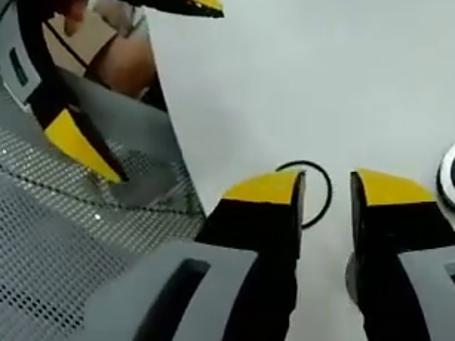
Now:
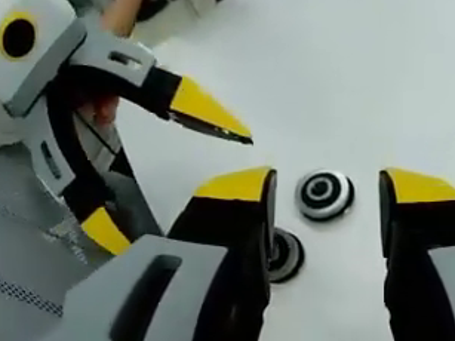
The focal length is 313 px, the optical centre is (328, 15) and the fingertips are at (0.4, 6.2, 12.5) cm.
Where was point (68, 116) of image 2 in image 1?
[38, 22]
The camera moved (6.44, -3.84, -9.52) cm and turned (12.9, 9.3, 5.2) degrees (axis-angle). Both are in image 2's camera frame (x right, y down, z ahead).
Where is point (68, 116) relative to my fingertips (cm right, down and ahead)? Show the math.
Match in image 1: (38, 22)
Lens distortion: too large to triangulate
Estimated depth: about 13.6 cm
Right of the camera: about -16.0 cm
Down from the camera: about 6.2 cm
Offset = (right, down, depth) - fingertips = (-16.0, 6.2, 13.6) - (0.4, 6.2, 12.5) = (-16.4, 0.0, 1.1) cm
Would closing now pinch that exact spot? no
